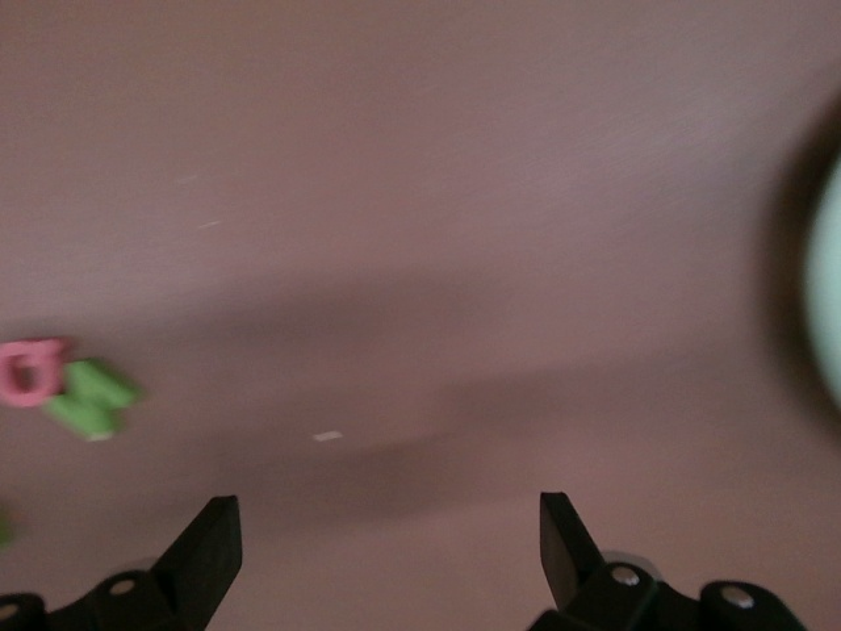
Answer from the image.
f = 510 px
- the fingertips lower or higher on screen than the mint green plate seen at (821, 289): lower
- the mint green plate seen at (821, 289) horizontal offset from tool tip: right: 174 mm
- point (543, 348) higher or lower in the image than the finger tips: higher
